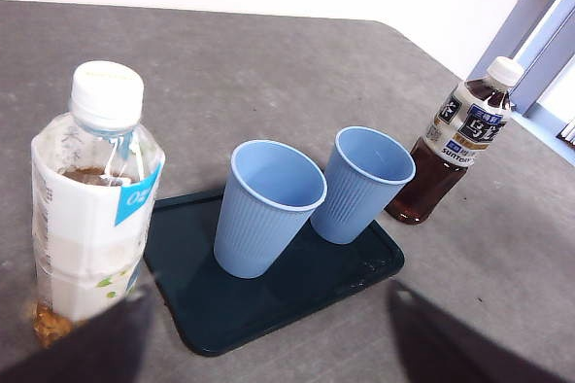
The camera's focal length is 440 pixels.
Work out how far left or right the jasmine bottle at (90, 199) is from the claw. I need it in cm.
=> left 8.5
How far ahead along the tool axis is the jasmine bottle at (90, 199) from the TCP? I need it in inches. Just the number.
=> 3.4
